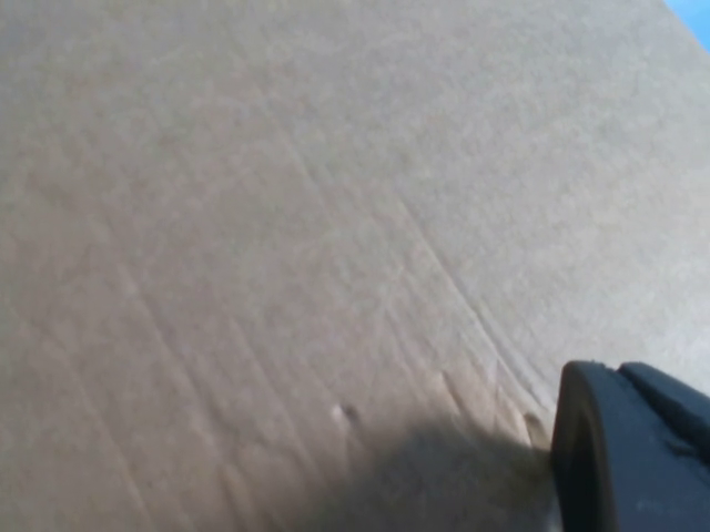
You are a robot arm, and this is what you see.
Q1. how far away is the spot at pixel x=84, y=497 from the camera in this shot
Measure in cm. Reply in plain English.
A1. The spot at pixel x=84, y=497 sits about 8.0 cm away.

Q2. Which has more distance from the camera: the spot at pixel x=429, y=134 or the spot at pixel x=514, y=349? Reply in plain English.
A2. It would be the spot at pixel x=429, y=134.

Q3. The cardboard wall at x=277, y=222 vs the spot at pixel x=688, y=308, which is nearer the lens? Reply in plain English.
A3. It looks like the cardboard wall at x=277, y=222 is nearer.

Q4. What's the camera depth reading for the spot at pixel x=237, y=75? Measure in cm. Reply in plain English.
A4. It's roughly 13.3 cm from the lens.

Q5. what is distance between the spot at pixel x=514, y=349 and the cardboard wall at x=277, y=222
Measure in cm. Reply in plain English.
A5. About 4.9 cm.

Q6. in the picture how much farther away the spot at pixel x=501, y=95 is than the spot at pixel x=415, y=210
Measure in cm. Reply in plain English.
A6. by 3.8 cm

Q7. What's the straight distance from the spot at pixel x=501, y=95 over to the spot at pixel x=237, y=75? Measure in cm. Reply in plain English.
A7. Looks like 7.2 cm.

